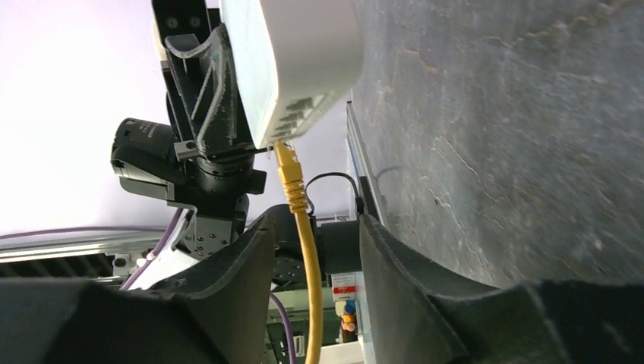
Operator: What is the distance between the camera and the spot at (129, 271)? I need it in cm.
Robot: 81.8 cm.
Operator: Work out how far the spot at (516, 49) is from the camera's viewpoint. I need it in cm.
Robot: 9.9 cm.
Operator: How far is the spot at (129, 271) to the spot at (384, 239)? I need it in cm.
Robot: 89.2 cm.
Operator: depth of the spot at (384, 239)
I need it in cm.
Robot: 10.9 cm.
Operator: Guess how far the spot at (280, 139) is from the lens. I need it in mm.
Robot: 125 mm.
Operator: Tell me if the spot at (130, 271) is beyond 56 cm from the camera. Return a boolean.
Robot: True
